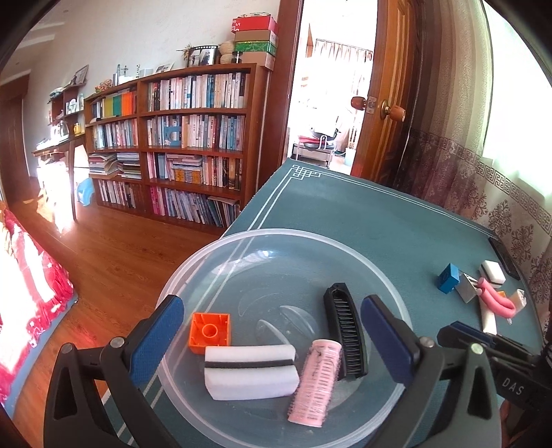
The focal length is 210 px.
Say the depth of the point at (254, 93).
88.7 centimetres.
Depth estimate for the point at (345, 94), please.
315.0 centimetres.
Could you check which is nearer to the camera, the point at (136, 94) or the point at (374, 151)?
The point at (374, 151).
In this picture, how far from the camera is the point at (361, 153)?
57.4 centimetres.
How far is the point at (140, 296) from me, looking through this camera?
92.9 centimetres.
